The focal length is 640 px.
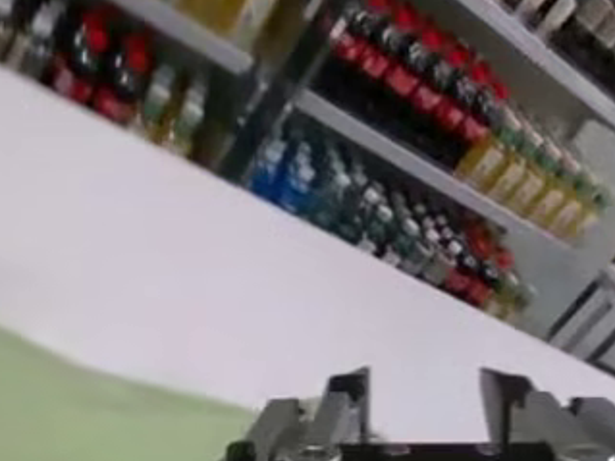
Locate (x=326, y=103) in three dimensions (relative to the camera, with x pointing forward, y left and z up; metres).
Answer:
(1.279, -0.042, 0.256)

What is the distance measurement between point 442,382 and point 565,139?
1.428 m

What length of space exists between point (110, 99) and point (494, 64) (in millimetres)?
967

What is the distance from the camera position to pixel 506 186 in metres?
1.486

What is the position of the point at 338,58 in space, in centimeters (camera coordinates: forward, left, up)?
(128.4, -6.6, 34.8)

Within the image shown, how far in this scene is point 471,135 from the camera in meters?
1.412

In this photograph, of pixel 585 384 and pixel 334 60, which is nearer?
pixel 585 384

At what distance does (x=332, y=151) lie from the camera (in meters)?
1.531

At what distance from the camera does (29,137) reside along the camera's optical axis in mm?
461

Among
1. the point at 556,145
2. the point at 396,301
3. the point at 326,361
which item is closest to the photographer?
the point at 326,361

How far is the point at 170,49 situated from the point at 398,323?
103.2cm

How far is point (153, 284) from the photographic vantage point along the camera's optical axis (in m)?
0.422

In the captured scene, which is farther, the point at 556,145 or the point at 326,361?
the point at 556,145

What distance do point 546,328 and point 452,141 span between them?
63.2 centimetres

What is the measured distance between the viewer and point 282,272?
1.700 ft

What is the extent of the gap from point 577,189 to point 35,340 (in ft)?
4.798

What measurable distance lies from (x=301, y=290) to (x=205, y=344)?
126 mm

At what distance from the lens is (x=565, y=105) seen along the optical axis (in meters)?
1.780

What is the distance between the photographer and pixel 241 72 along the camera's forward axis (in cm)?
124.8

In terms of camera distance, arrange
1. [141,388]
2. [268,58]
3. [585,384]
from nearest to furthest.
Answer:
[141,388] → [585,384] → [268,58]

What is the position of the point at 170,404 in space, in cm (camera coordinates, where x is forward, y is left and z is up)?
(35.1, 7.1, -9.2)

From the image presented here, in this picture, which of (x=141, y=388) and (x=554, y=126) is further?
(x=554, y=126)

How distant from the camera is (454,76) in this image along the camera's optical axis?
4.443 feet
